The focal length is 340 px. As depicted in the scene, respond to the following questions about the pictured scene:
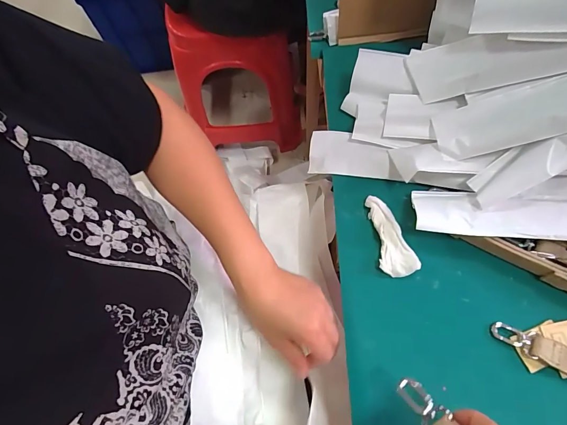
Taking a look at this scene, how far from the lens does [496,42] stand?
1.114 feet

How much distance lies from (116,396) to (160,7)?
131.6 centimetres

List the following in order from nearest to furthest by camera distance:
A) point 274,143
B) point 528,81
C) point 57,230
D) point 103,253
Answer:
point 57,230
point 103,253
point 528,81
point 274,143

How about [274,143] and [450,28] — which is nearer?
[450,28]

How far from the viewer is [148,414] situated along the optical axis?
0.728ft

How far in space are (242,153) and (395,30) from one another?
2.772ft

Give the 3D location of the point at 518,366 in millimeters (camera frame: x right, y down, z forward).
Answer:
(230, 151, 332)

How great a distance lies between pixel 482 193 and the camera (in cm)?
35.7

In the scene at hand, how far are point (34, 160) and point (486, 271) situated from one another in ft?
1.33

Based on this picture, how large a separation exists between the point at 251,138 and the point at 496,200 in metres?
0.97

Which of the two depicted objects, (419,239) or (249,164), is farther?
(249,164)

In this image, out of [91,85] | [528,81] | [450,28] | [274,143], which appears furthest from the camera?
[274,143]

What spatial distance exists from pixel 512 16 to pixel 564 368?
1.110 feet

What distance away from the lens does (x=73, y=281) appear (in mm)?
201

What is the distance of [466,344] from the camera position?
1.127ft

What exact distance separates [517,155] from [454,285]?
0.15 m

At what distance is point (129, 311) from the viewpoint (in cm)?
22.0

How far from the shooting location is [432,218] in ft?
1.19

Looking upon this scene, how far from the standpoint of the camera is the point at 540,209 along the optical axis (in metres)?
0.35

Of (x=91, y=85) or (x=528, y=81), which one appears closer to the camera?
(x=91, y=85)

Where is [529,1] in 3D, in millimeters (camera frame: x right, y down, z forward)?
(231, -198, 321)

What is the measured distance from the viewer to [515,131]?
340 millimetres

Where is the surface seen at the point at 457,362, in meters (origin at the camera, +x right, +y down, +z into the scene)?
(0.173, 0.149, 0.338)
